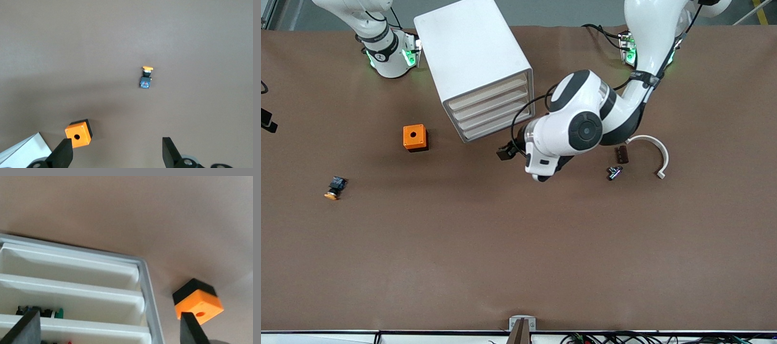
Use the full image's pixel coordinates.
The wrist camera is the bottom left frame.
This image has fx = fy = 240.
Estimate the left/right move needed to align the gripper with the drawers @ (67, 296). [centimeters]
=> Something like 8.8 cm to the left.
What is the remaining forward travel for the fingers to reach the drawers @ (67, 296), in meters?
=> I'd say 0.236 m.
